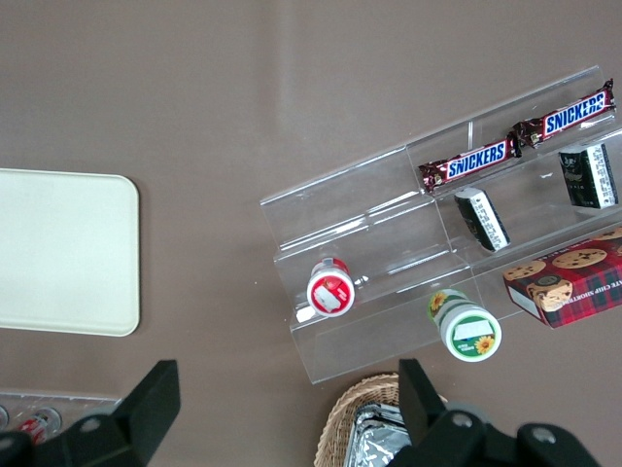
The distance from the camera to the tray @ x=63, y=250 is 61.5 cm.
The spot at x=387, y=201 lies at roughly 57.0 cm from the camera.
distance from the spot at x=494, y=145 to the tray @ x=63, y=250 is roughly 64.8 cm
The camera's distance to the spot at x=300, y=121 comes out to 56.2 cm.
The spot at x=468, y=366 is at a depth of 60.2 cm.
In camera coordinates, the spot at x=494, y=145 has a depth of 47.5 cm.
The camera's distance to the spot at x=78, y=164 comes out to 59.5 cm.
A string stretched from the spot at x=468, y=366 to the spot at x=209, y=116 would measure 54.8 cm.
